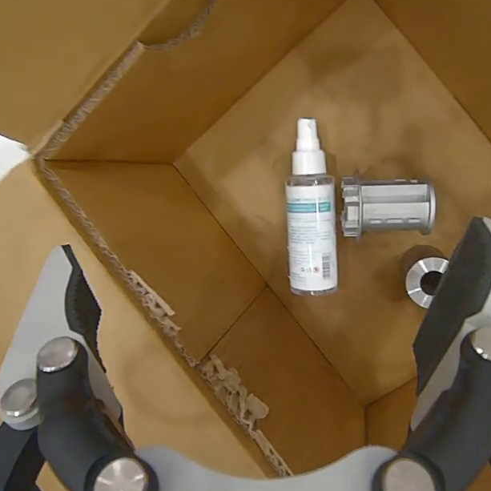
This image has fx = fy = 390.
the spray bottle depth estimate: 298 mm
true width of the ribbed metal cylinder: 37 mm
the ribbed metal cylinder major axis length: 68 mm
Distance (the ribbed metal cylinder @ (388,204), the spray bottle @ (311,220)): 59 mm
